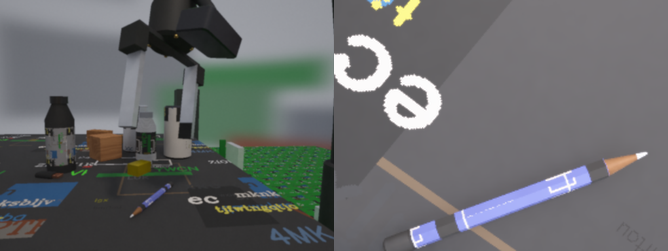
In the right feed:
What is the distance between the camera and the pencil at <504, 204>? No need to be exact. -> around 18 cm
Camera-to-point <591, 224> range? No need to be exact. -> around 20 cm
So how far away from us is point <578, 245> in this picture? No need to be exact. -> around 20 cm
In this picture, how far from the camera is point <433, 125>? No need to be exact. -> around 19 cm
The pencil at <504, 204> to point <578, 245>, how far? No need to be exact. -> around 4 cm
Say the depth of point <535, 88>. No need to be exact. -> around 19 cm
Depth of point <412, 113> from the viewer? No need to be exact. -> around 18 cm
